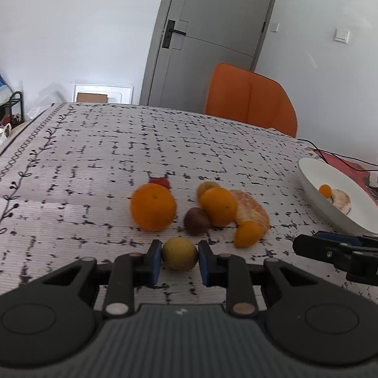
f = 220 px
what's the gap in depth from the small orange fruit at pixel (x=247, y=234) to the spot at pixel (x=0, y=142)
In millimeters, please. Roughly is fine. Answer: around 823 millimetres
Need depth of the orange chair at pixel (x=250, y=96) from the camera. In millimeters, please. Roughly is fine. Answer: around 823 millimetres
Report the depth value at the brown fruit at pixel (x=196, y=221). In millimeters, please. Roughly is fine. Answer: around 192 millimetres
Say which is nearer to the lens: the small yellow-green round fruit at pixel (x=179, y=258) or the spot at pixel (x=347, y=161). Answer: the small yellow-green round fruit at pixel (x=179, y=258)
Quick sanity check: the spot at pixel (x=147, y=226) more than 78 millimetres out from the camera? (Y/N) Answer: Y
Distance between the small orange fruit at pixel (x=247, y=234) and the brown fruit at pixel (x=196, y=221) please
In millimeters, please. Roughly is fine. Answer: around 50 millimetres
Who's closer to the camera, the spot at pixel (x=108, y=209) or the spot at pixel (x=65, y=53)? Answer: the spot at pixel (x=108, y=209)
